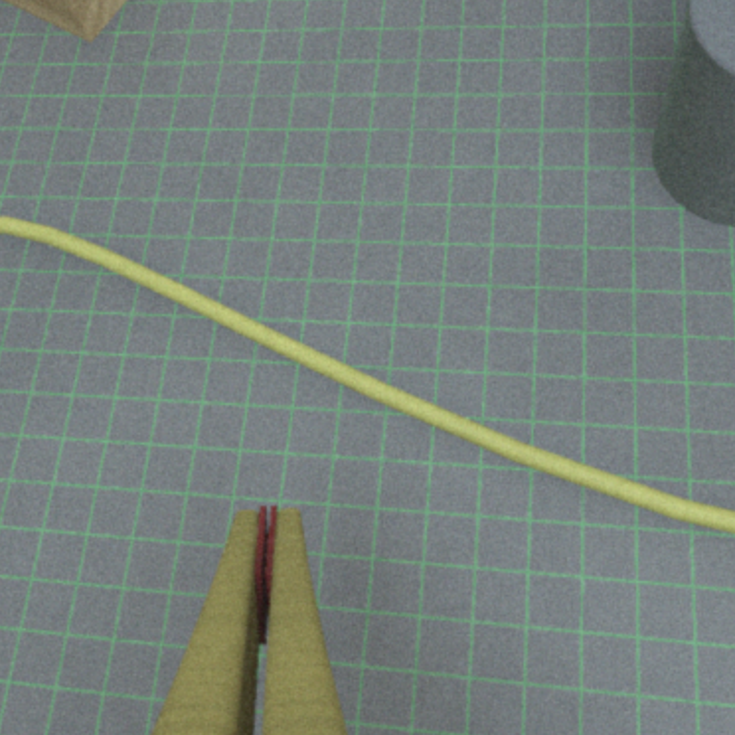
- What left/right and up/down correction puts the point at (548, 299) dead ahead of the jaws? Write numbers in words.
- right six centimetres, up one centimetre
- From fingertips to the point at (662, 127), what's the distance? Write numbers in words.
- thirteen centimetres
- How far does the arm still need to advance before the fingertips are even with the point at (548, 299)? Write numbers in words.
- seven centimetres
